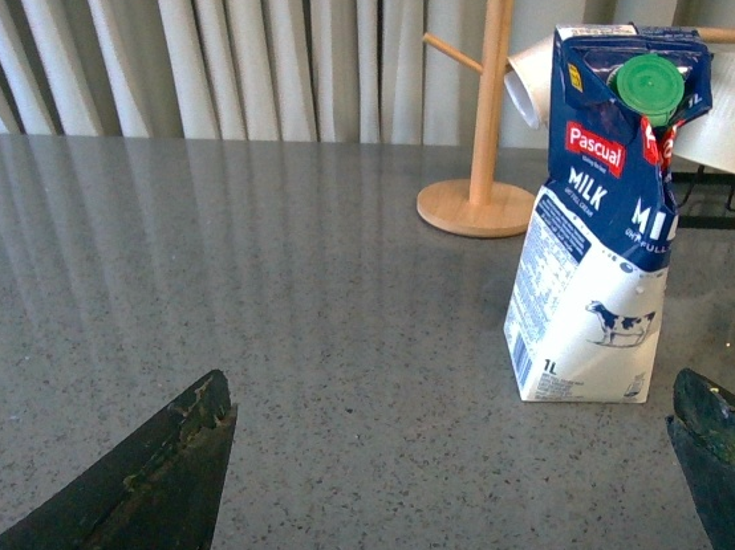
- The small white cup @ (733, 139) is the destination. Which way should the wooden mug tree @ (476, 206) be pushed: left or right?
= right
- can you tell me if the carton @ (583, 324) is down or up from the wooden mug tree in the picture?
= down
- Image-space vertical direction of the green cap @ (648, 82) relative to the carton @ (583, 324): up or down?
= up
- Would getting the carton @ (583, 324) to the wooden mug tree involve moving it closer to the camera or farther from the camera?
= farther
- For the green cap @ (648, 82) to end up at the wooden mug tree, does it shift right or left?
= left
- Keeping the carton @ (583, 324) where it is, which way must the small white cup be moved to reach it, right or left?
= left
- Does the green cap @ (648, 82) have a width smaller than 1 cm?
= No.
- The carton @ (583, 324) is fixed. To meet it, should the small white cup go farther from the camera or closer to the camera? Reply with one of those two words.
= closer
